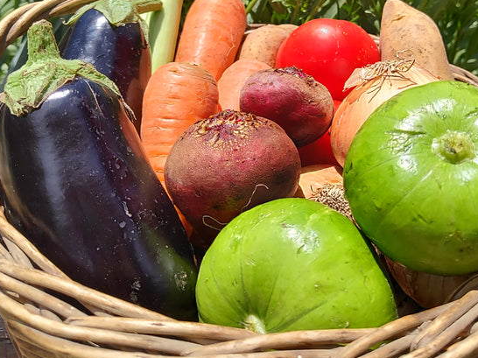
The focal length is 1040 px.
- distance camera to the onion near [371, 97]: 24.8 inches
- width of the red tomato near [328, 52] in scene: 2.7 inches
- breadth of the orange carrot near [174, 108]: 1.6 inches
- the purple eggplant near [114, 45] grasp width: 3.4 inches
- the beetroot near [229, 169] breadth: 2.9 inches
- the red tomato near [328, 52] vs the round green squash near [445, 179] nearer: the round green squash
